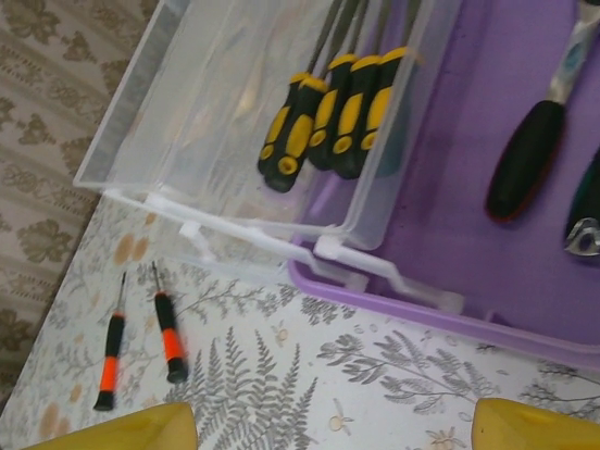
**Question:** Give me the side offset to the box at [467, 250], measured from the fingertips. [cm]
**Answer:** right 7.3

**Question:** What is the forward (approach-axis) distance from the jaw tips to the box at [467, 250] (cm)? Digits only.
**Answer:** 13.6

